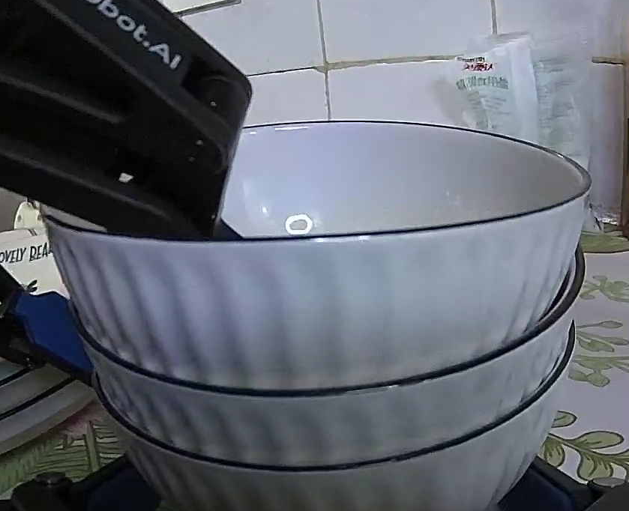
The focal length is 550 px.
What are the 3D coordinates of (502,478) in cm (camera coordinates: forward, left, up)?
(9.2, -3.5, -4.0)

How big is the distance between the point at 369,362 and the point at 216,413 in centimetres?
2.4

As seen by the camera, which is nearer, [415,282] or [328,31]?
[415,282]

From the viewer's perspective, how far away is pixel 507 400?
0.08 meters

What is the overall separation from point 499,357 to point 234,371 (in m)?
0.04

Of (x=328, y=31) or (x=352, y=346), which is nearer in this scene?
(x=352, y=346)

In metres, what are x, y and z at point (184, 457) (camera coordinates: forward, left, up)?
(0.083, 0.021, -0.032)

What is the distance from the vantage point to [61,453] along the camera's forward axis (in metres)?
0.18

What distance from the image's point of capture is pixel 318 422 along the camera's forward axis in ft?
0.25

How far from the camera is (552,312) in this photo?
0.281 feet

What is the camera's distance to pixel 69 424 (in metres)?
0.20

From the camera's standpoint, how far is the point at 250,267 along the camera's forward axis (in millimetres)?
68

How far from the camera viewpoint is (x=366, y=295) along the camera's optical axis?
6.9cm

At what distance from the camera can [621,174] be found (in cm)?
38.3

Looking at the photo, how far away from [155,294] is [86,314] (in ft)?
0.07

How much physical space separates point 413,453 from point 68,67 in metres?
0.08

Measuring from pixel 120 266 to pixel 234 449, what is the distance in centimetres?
3.2

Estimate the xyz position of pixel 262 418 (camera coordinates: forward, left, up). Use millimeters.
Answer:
(76, 7, -23)

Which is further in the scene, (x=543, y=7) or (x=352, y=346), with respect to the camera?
(x=543, y=7)

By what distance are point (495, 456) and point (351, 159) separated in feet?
0.33

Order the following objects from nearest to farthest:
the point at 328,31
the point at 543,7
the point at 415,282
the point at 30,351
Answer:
the point at 415,282 < the point at 30,351 < the point at 543,7 < the point at 328,31

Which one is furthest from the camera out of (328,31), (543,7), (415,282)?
(328,31)

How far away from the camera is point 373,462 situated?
7.9cm
